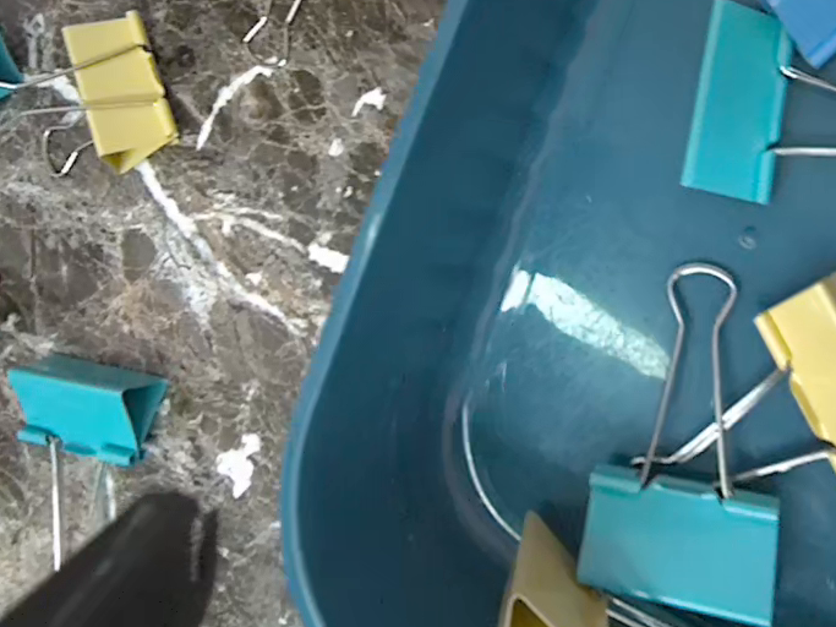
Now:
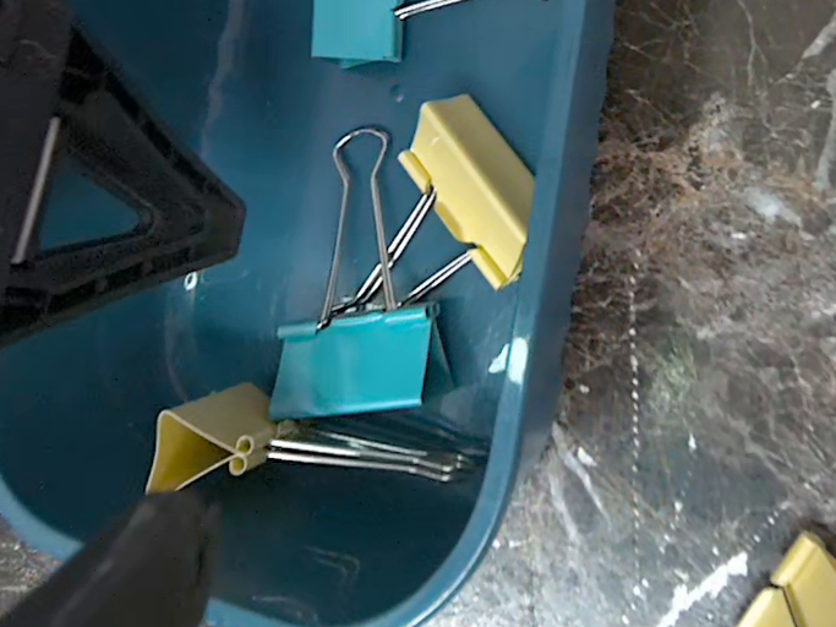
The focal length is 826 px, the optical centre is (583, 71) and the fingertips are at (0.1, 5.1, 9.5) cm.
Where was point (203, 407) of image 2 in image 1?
[540, 580]
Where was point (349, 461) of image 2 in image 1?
out of view
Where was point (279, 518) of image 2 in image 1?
out of view
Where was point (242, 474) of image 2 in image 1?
out of view
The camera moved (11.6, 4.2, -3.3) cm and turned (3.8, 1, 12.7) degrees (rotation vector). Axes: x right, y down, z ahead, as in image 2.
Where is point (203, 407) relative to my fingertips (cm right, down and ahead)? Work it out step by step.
In image 1: (540, 580)
Lens distortion: small
With the camera's turn undone = (540, 580) rotated by (-3.8, -1, -12.7) degrees = (648, 657)
Parallax in x = 648 − 203 = 445 px
Pixels from centre = 648 − 583 = 65 px
Depth = (focal length × move right − pixels from centre × move ahead) / parallax = (826 × 11.6 − 65 × (-3.3)) / 445 = (9581.6 − (-214.5)) / 445 = 9796.1 / 445 = 22.0 cm
Right of the camera ≈ -10.2 cm
Down from the camera ≈ 8.3 cm
Offset = (right, down, depth) − fingertips = (-10.2, 8.3, 22.0) − (0.1, 5.1, 9.5) = (-10.3, 3.2, 12.5) cm
Is that point where the fingertips would close? no
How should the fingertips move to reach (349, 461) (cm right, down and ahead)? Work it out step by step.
In image 1: out of view, so can't triangulate
Depth ≈ 22.9 cm
Right of the camera ≈ -6.5 cm
Down from the camera ≈ 10.1 cm
Offset = (right, down, depth) − fingertips = (-6.5, 10.1, 22.9) − (0.1, 5.1, 9.5) = (-6.6, 5.0, 13.4) cm
Is that point where the fingertips would close? no
